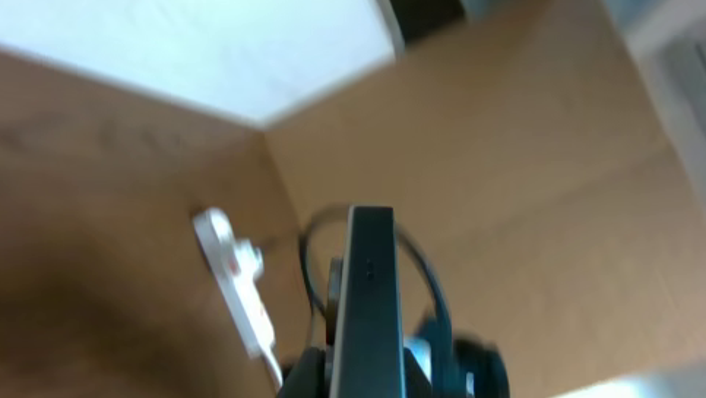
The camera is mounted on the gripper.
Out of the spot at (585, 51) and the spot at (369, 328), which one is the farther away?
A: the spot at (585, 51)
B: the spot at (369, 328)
A
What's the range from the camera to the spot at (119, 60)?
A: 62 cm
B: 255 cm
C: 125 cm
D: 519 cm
A
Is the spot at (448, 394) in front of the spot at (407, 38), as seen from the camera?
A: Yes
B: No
A
